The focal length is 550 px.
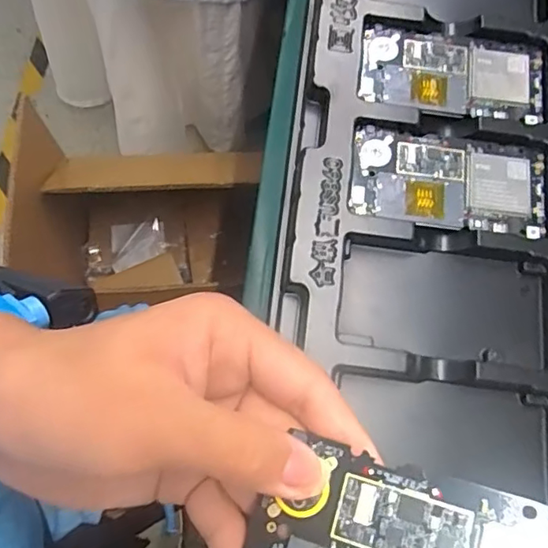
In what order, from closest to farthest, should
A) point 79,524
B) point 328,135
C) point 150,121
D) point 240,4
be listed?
point 328,135, point 79,524, point 240,4, point 150,121

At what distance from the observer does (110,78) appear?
85.7cm

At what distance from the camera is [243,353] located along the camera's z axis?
0.207 meters

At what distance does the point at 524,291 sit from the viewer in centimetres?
35.6

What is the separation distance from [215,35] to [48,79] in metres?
0.605

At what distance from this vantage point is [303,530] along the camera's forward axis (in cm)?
19.4

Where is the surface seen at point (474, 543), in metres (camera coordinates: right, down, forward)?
(0.068, 0.091, 0.184)

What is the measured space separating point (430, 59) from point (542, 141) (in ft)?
0.315

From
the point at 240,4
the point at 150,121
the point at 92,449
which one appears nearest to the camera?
the point at 92,449

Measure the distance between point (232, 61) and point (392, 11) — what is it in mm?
519

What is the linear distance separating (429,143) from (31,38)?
1.143 meters

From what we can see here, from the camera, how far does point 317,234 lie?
34.2 centimetres

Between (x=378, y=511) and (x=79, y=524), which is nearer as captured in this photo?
(x=378, y=511)

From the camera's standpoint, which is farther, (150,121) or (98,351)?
(150,121)

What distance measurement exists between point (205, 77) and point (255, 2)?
134 millimetres

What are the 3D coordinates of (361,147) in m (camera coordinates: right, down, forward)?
(0.058, -0.083, 0.367)

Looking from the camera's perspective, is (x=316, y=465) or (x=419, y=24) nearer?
(x=316, y=465)

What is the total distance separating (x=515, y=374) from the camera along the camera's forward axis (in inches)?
12.58

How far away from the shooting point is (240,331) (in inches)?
8.25

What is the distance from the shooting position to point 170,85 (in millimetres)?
895

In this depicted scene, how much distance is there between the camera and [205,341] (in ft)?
0.669

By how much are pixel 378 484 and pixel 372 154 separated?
233 millimetres

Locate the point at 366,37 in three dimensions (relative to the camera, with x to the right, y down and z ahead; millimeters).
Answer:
(65, -167, 397)
